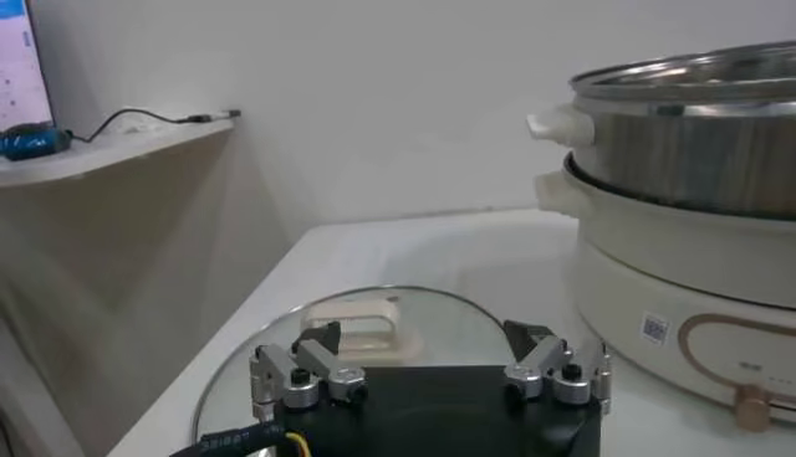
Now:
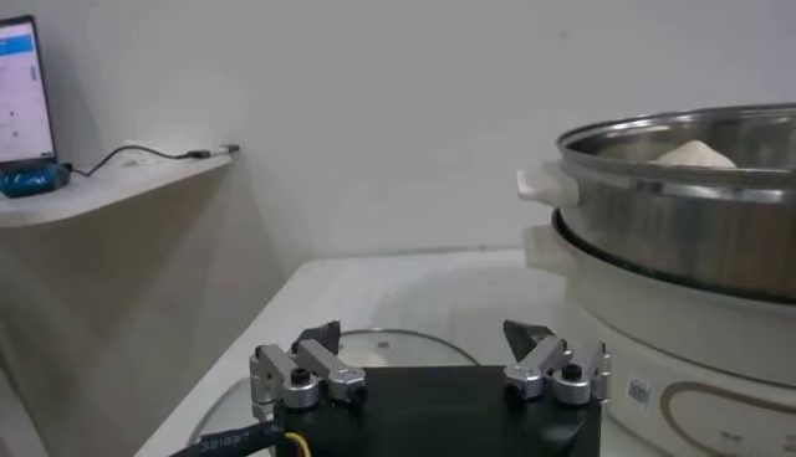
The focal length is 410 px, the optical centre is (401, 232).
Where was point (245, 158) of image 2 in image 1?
[246, 123]
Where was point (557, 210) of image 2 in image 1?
[570, 154]
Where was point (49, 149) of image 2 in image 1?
[47, 118]
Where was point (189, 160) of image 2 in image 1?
[190, 125]
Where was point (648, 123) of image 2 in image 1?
[664, 66]
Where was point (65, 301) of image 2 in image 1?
[73, 274]
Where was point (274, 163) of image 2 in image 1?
[276, 127]
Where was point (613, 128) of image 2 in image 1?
[627, 72]
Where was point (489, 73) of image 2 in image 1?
[495, 27]
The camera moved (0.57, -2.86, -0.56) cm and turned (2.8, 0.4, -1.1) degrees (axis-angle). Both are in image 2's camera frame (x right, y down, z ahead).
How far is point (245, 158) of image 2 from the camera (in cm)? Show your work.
In image 1: (246, 123)
Lens distortion: small
Without the rotation = (246, 123) rotated by (-2.8, -0.4, 1.1) degrees = (246, 141)
Parallax in y = 141 − 158 = -17 px
Pixels from centre = 141 − 232 = -91 px
Depth = (focal length × move down − pixels from centre × move ahead) ÷ parallax = (410 × (-2.86) − (-91) × (-0.56)) ÷ (-17) = (-1172.6 − 50.96) ÷ (-17) = -1223.56 ÷ (-17) = 72.0 cm
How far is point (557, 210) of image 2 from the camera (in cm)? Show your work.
In image 1: (570, 154)
Lens distortion: small
Without the rotation = (570, 154) rotated by (-2.8, -0.4, 1.1) degrees = (567, 178)
Parallax in y = 178 − 210 = -32 px
Pixels from centre = 178 − 232 = -54 px
Depth = (focal length × move down − pixels from centre × move ahead) ÷ parallax = (410 × (-2.86) − (-54) × (-0.56)) ÷ (-32) = (-1172.6 − 30.24) ÷ (-32) = -1202.84 ÷ (-32) = 37.6 cm
